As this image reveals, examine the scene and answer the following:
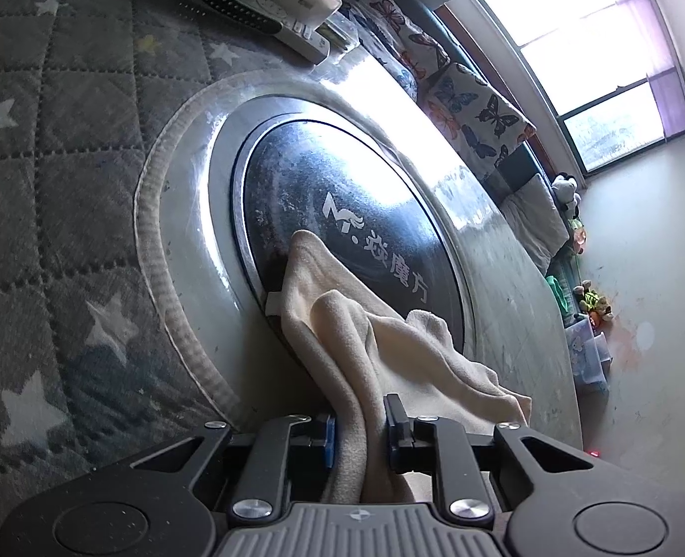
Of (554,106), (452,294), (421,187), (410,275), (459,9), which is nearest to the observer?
(410,275)

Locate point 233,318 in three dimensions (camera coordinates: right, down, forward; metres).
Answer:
(-0.046, 0.016, 0.152)

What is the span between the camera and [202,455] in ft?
0.241

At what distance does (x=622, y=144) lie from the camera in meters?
2.505

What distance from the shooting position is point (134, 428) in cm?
10.1

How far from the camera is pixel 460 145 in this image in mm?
1809

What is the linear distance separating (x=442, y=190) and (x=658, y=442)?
219.9 centimetres

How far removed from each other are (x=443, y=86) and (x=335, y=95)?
5.503ft

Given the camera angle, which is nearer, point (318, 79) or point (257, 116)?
point (257, 116)

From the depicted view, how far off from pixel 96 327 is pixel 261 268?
87 mm

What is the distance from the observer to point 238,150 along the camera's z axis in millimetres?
196

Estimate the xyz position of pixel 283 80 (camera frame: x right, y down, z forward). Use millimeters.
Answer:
(-47, -154, 256)

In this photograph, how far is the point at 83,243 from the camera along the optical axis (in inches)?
4.37

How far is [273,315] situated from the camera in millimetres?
168

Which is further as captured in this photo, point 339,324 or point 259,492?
point 339,324

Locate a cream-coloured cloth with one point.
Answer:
[360,341]

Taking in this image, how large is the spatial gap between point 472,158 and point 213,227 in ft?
6.479

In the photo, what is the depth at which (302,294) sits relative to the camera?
17.4 centimetres
